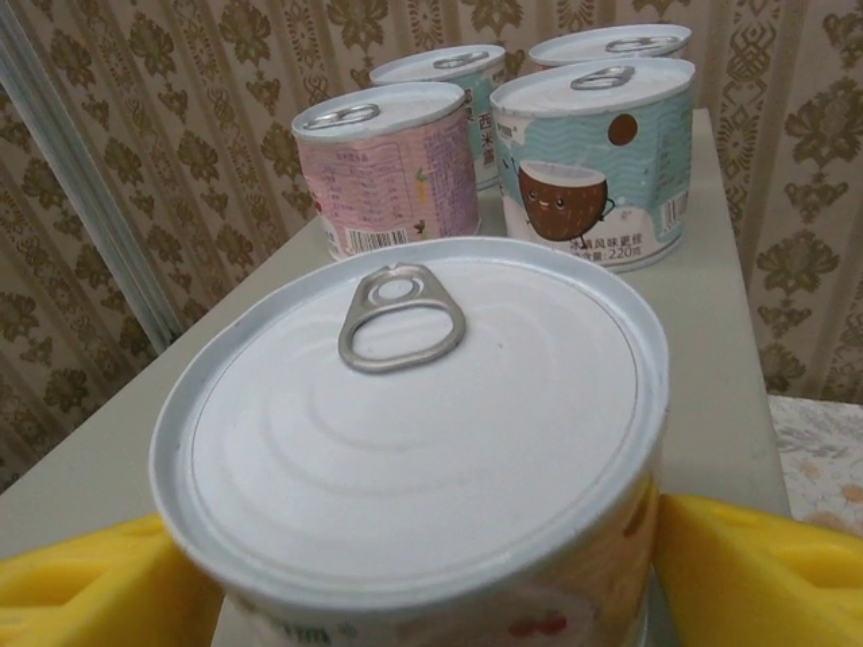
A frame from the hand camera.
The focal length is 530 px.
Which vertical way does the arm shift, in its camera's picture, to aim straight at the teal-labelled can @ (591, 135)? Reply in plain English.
Up, as the camera sees it.
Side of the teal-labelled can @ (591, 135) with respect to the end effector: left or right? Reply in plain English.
From what I can see, right.
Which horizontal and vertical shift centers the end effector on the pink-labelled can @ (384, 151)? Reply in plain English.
Move the gripper 1.9 cm to the left and 4.6 cm up.
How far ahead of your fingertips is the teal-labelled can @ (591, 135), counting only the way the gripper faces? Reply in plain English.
About 11.4 cm along the axis.
